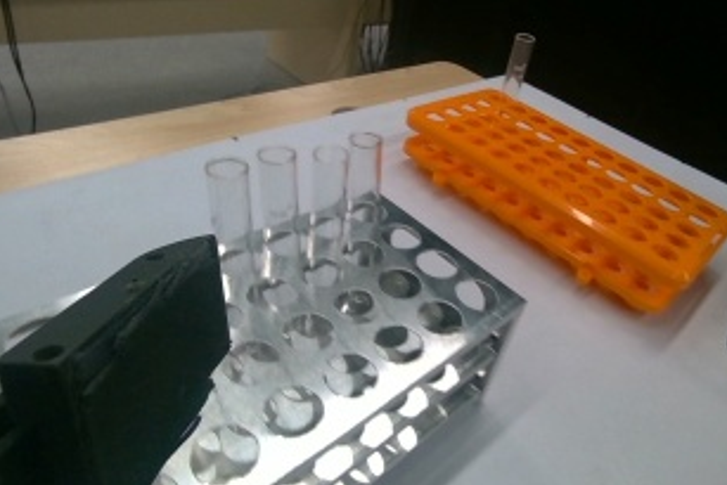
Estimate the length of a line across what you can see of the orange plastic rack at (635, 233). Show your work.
True size ≈ 23.9 cm
Edge pixels: (408, 114), (700, 271)
Apparent size = √((700 − 408)² + (271 − 114)²) = 332 px
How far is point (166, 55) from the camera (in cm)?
206.6
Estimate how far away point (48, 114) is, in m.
1.558
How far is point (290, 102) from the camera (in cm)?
53.7
